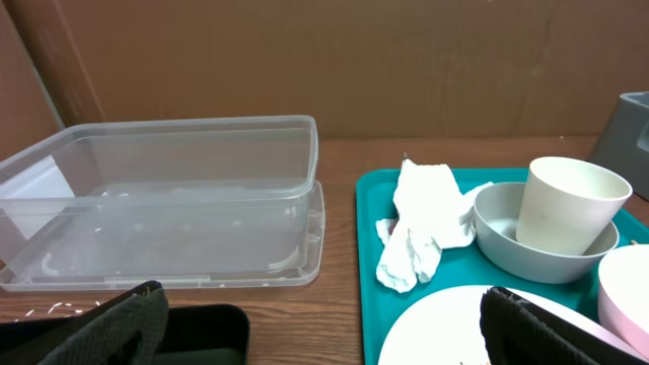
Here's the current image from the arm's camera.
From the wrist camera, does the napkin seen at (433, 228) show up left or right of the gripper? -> Right.
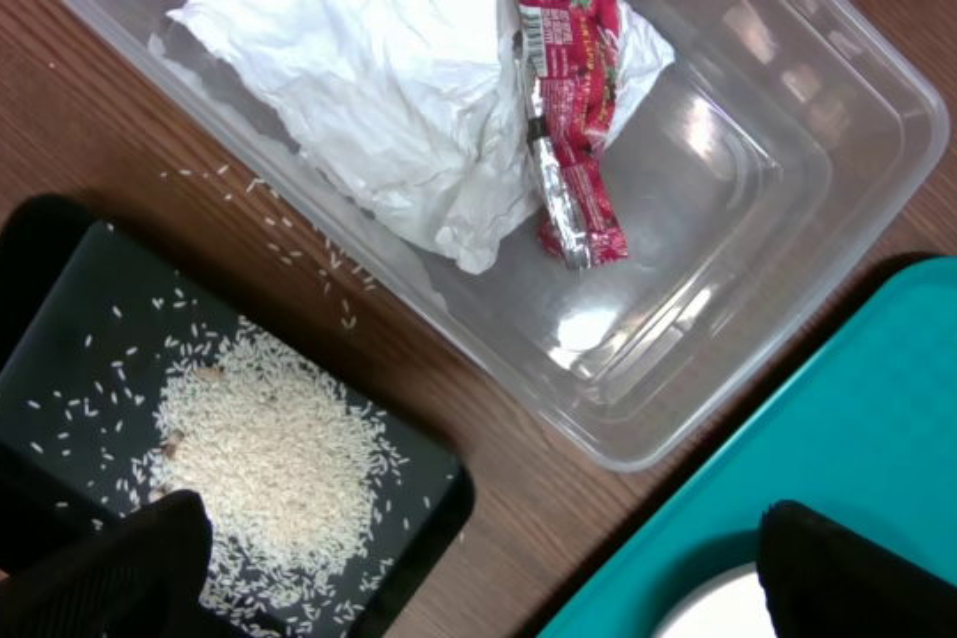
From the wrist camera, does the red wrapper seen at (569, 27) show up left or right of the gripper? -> Right.
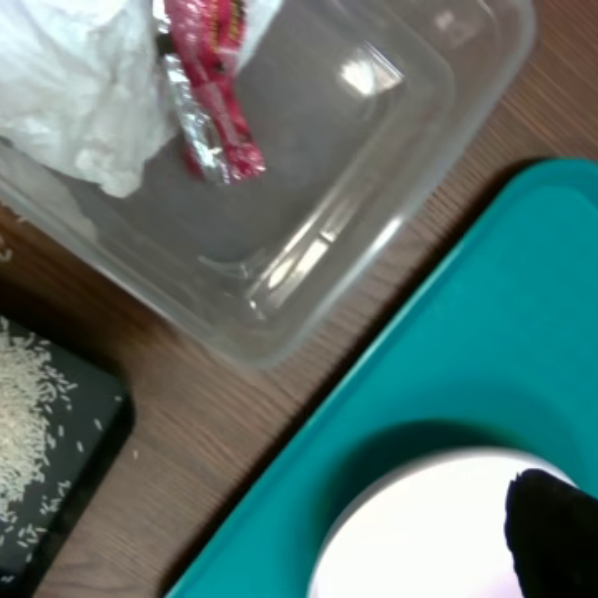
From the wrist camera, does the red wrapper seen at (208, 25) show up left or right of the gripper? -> Left.
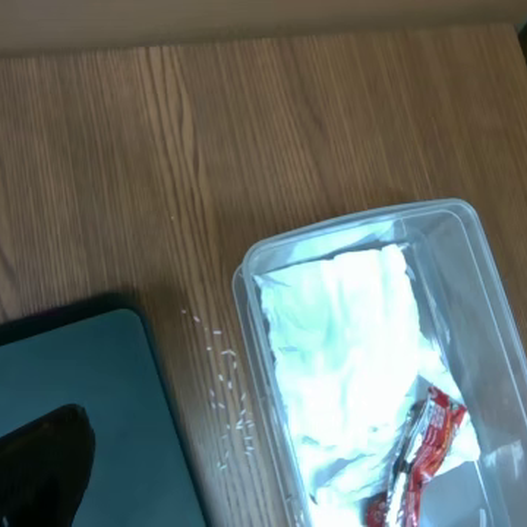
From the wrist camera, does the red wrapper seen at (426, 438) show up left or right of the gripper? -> Right.
